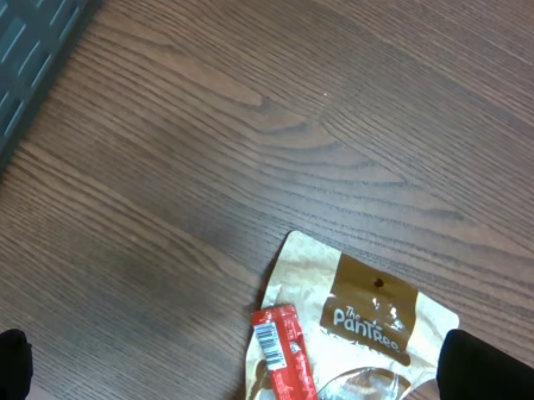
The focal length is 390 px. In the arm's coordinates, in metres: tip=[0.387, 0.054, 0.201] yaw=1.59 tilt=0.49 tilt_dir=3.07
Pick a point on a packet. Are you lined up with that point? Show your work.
Packet: pixel (376, 326)
Going straight down, the gripper lands at: (214, 266)
Offset right in the picture ≈ 0.121 m
Offset up in the picture ≈ -0.042 m
Picture right, in the arm's axes = (cos(yaw), sin(yaw)) = (cos(1.59), sin(1.59)) = (-0.019, 1.000)
Picture up, in the arm's axes = (-sin(yaw), cos(yaw)) = (-1.000, -0.019)
Move = offset right · picture right + offset up · picture up = 0.121 · (-0.019, 1.000) + (-0.042) · (-1.000, -0.019) = (0.040, 0.122) m
Target = tip + move = (0.387, 0.054) + (0.040, 0.122) = (0.427, 0.176) m
Distance to move = √(0.040² + 0.122²) = 0.128 m
Lined up (within 0.02 m)? 0.128 ≥ 0.02, so no
